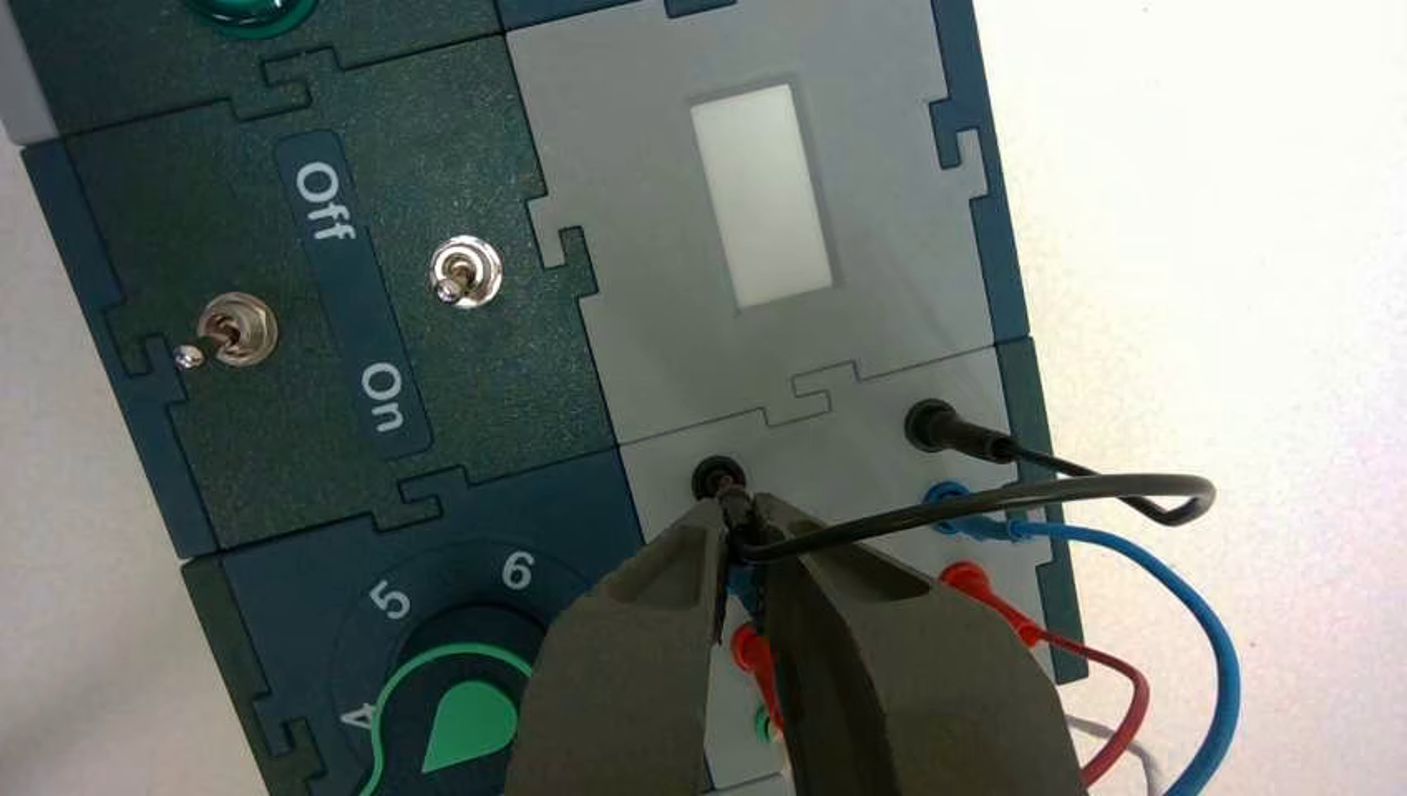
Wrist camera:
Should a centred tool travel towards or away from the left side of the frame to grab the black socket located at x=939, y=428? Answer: away from
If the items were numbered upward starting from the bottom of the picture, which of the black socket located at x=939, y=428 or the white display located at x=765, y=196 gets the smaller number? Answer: the black socket
